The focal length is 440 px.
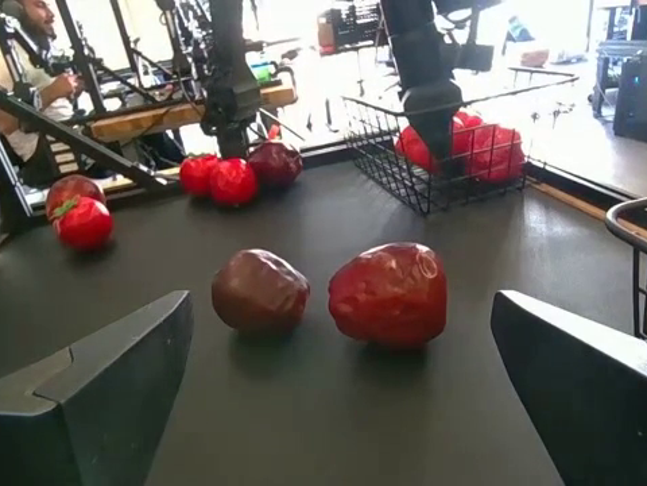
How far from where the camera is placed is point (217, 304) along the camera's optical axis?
0.353m

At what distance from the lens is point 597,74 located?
358.7cm

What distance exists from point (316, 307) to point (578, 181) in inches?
13.36

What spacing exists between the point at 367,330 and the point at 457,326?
80 mm

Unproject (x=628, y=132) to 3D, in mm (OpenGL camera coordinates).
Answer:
(2385, 858, -3419)

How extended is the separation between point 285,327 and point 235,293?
0.049 m

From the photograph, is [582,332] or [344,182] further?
[344,182]

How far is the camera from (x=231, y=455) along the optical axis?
0.882 feet

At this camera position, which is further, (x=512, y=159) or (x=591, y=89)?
(x=591, y=89)

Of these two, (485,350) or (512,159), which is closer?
(485,350)

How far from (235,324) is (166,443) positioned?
10.0 cm

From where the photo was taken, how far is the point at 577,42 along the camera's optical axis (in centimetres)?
380.9

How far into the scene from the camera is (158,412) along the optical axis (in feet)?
0.285

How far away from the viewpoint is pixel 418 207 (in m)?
0.542

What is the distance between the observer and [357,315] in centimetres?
31.1

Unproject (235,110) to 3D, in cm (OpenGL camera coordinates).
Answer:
(-13.5, 20.3, -66.3)

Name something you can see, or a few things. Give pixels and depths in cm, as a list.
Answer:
- table [328, 392]: 30.2 cm

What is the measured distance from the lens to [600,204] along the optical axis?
18.59 inches
